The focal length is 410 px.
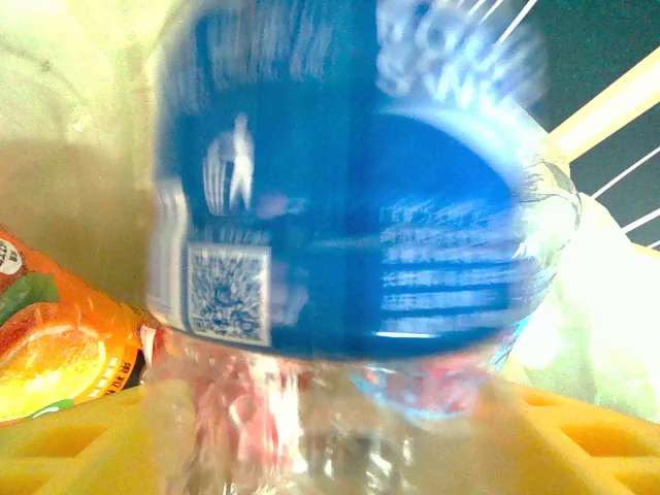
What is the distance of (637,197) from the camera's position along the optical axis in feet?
1.293

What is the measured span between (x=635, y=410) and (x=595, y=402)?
1.1cm

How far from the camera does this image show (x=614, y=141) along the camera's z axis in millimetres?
333

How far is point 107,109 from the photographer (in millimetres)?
154

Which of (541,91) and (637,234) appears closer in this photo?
(541,91)

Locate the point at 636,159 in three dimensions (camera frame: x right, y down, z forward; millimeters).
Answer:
(267, -78, 349)

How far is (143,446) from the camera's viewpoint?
6.8 centimetres

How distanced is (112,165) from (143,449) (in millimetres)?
144

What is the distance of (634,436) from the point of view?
68mm

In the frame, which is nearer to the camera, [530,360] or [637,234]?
[530,360]

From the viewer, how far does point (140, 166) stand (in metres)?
0.183

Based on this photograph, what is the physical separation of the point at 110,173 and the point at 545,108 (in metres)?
0.304

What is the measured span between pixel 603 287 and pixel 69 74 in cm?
19.6

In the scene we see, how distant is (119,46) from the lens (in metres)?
0.135

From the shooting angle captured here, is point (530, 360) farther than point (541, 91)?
No

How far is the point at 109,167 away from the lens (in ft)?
0.580

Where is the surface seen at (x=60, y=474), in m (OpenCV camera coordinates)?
(-0.037, 0.031, 0.056)
